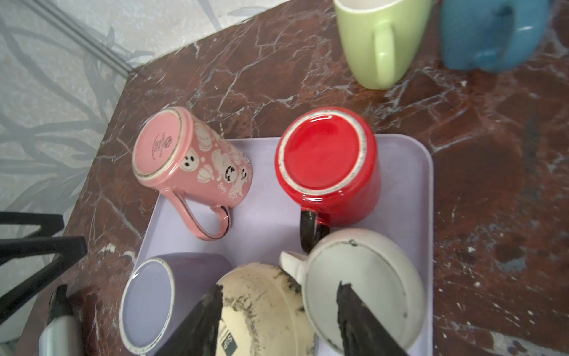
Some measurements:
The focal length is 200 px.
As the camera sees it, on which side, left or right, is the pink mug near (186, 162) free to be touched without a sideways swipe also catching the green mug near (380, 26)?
Left.

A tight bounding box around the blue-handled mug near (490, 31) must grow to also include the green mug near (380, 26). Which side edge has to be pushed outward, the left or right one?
Left.

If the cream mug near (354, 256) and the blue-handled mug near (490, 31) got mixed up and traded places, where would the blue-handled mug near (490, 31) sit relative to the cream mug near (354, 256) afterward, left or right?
Left.

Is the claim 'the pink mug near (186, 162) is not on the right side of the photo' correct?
Yes.

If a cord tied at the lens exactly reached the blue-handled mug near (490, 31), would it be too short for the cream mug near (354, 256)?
No.

